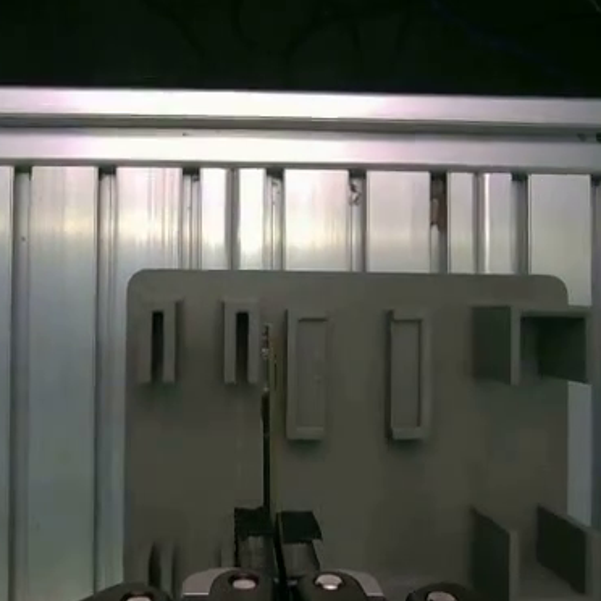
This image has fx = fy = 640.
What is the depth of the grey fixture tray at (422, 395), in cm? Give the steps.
Actual size ≈ 20.6 cm
Edges: (126, 436), (566, 444)
Size in the image = √((566 - 126)² + (444 - 436)²) = 440 px
Distance from the camera = focal length · actual size / size in the image = 640 · 20.6 / 440 = 30.0 cm
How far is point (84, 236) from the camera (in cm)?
30.4
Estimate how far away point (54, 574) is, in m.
0.298
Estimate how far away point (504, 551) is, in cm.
26.4
